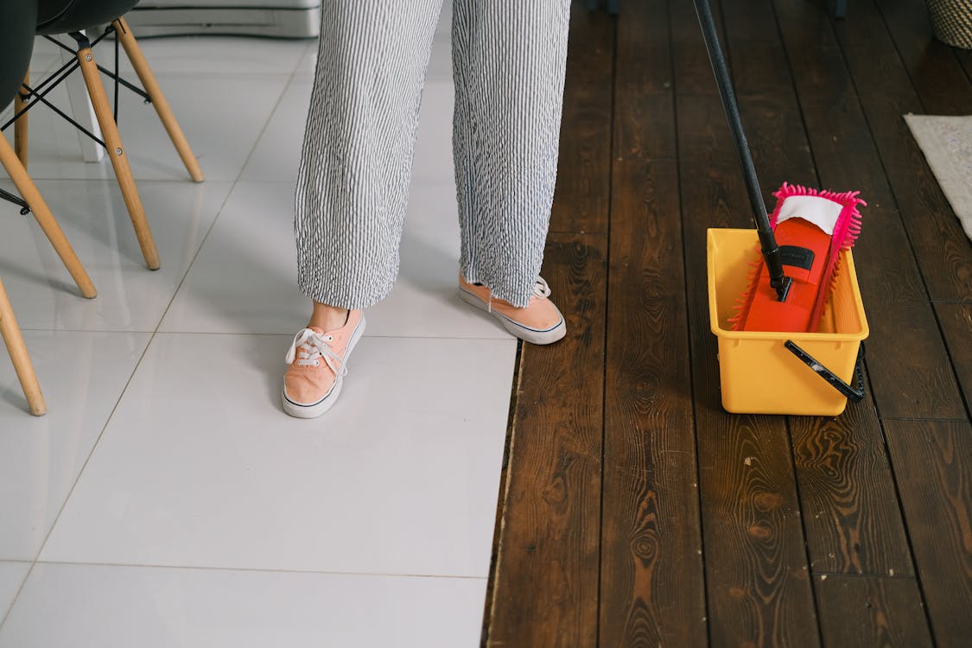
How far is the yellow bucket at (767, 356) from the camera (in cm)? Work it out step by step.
Endpoints: (749, 228), (749, 414)
Physical size ≈ 25.0 cm
Apparent size = 414 - 228 = 186 px
Focal length ≈ 980 px
Distance = focal length * physical size / apparent size = 980 * 25.0 / 186 = 131.7 cm
